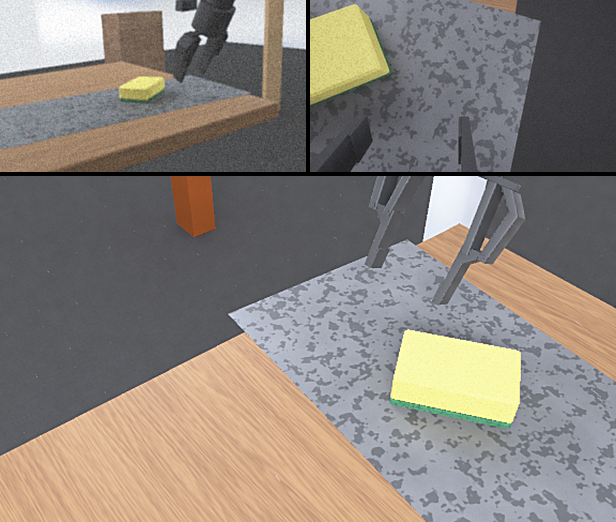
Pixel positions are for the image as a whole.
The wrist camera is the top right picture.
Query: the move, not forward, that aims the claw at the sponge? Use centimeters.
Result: Left 7.5 centimeters and up 4.3 centimeters
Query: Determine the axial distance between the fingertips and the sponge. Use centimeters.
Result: 2.5 centimeters
